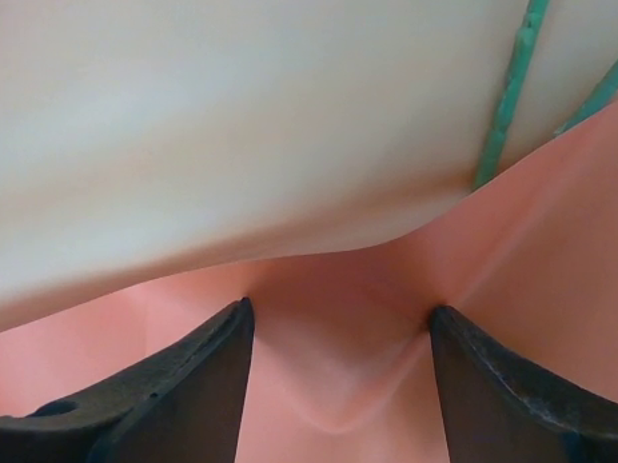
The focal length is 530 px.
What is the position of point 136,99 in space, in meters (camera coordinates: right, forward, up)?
(-0.048, 0.153, 0.037)

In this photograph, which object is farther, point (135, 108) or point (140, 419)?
point (135, 108)

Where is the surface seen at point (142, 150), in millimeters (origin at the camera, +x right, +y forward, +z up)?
(-48, 156, 23)

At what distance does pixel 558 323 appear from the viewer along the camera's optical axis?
13.8cm

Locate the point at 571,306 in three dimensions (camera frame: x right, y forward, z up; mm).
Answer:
(71, 136, -20)

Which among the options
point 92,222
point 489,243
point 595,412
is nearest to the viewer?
point 595,412

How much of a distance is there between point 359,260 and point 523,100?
0.06 m

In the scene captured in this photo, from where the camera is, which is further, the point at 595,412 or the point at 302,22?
the point at 302,22

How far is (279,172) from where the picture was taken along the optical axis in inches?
5.94

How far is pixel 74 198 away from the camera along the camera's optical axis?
16.3 centimetres

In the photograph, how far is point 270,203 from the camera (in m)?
0.15

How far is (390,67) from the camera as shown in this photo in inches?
5.47

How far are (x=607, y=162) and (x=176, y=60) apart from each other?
11.7 centimetres

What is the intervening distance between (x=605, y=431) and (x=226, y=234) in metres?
0.12

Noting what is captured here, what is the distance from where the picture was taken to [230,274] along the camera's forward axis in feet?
0.51

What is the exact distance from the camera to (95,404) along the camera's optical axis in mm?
78

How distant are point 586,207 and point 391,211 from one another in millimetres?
51

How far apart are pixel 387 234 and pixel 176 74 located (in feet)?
0.24

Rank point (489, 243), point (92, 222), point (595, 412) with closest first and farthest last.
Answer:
point (595, 412)
point (489, 243)
point (92, 222)

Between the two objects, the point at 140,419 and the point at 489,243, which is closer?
the point at 140,419

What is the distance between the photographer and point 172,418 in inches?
3.31

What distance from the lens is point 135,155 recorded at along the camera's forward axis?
15.7cm

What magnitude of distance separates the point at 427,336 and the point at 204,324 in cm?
6.3
